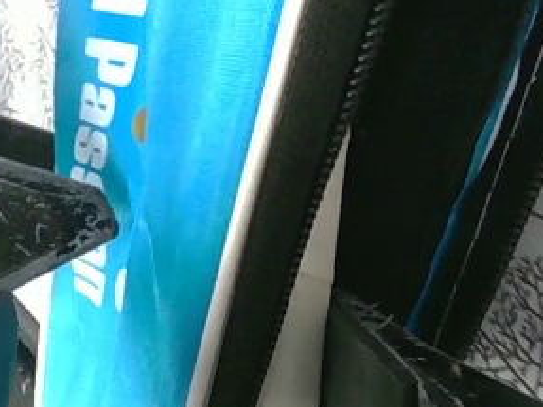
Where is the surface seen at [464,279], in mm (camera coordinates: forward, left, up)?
(140, -34, -14)

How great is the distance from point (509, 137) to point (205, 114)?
52 mm

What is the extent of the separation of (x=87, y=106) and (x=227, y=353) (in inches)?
3.18

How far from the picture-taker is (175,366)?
0.138 meters

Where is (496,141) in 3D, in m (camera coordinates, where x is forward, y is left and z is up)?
(0.132, -0.038, 0.011)

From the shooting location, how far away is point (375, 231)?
5.46 inches

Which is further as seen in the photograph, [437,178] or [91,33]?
[91,33]

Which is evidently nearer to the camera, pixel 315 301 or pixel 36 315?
pixel 315 301

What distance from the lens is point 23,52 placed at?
0.278 m

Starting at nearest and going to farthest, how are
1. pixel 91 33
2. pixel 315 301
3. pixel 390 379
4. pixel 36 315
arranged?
pixel 390 379
pixel 315 301
pixel 91 33
pixel 36 315

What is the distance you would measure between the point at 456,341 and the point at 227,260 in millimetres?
49

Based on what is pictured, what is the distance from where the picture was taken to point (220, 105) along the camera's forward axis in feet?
0.406

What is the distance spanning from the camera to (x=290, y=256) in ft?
0.395

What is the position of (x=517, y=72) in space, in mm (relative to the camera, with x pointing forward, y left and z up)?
(129, -40, 21)

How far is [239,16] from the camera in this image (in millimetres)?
119

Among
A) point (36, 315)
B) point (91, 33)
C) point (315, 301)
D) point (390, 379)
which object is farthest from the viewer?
point (36, 315)

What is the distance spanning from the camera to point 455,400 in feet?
0.299

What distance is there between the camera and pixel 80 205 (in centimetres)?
16.1

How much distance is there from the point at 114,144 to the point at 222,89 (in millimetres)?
52

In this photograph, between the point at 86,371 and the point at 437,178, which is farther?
the point at 86,371

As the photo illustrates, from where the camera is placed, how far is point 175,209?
136 millimetres

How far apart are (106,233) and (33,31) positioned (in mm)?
141

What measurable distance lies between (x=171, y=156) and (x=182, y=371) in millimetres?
40
